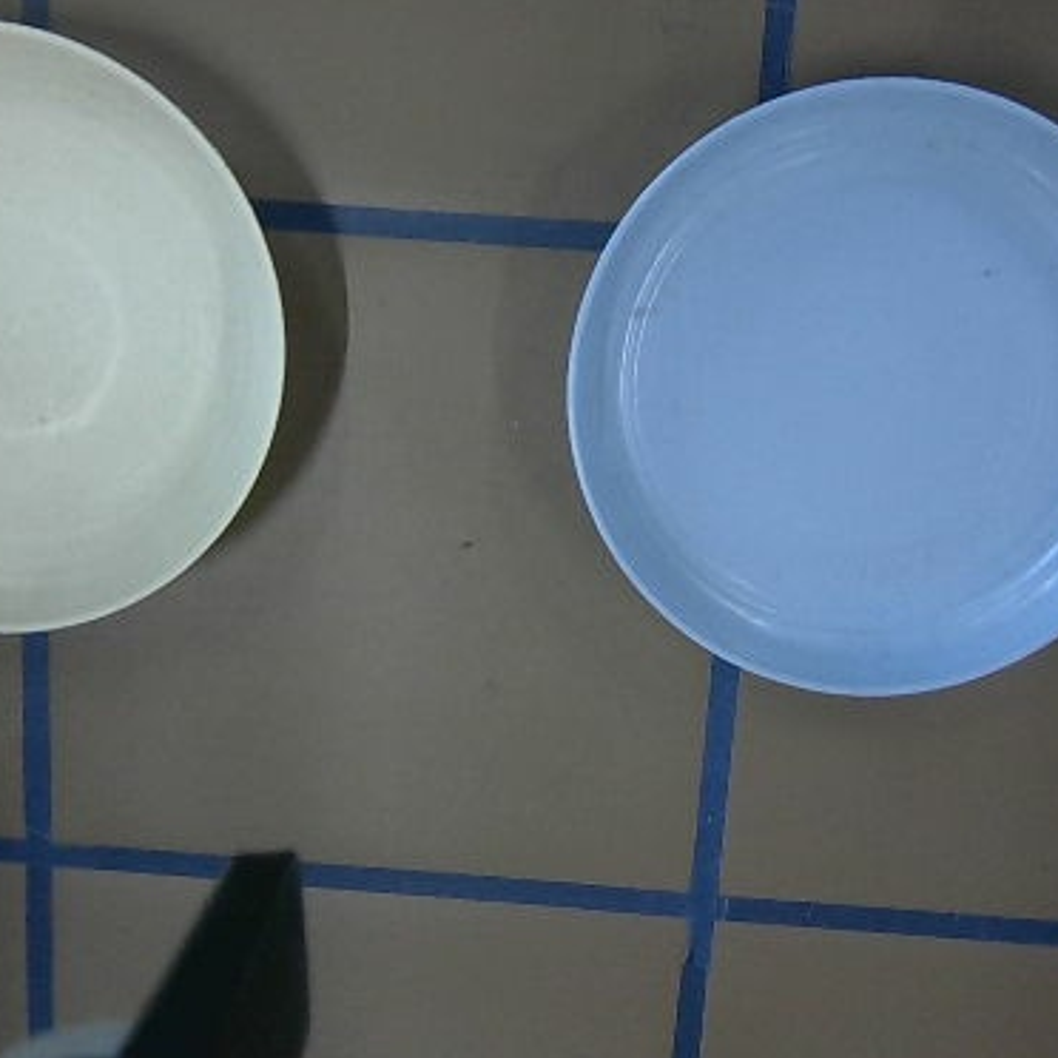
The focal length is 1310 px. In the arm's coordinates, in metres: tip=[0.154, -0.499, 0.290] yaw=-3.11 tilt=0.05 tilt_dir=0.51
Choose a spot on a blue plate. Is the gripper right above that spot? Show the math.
Blue plate: pixel (883, 356)
Going straight down, the gripper lands at: (678, 467)
Error right in the picture ≈ 0.070 m
Error up in the picture ≈ 0.037 m
Picture right, in the arm's axes = (cos(yaw), sin(yaw)) = (cos(-3.11), sin(-3.11)) = (-1.000, -0.032)
Picture up, in the arm's axes = (-sin(yaw), cos(yaw)) = (0.032, -1.000)
Move = error right × picture right + error up × picture up = 0.070 × (-1.000, -0.032) + 0.037 × (0.032, -1.000) = (-0.069, -0.039) m
Target = tip + move = (0.154, -0.499) + (-0.069, -0.039) = (0.085, -0.538) m
Distance to move = √((-0.069)² + (-0.039)²) = 0.079 m
Lined up (within 0.02 m)? 0.079 ≥ 0.02, so no
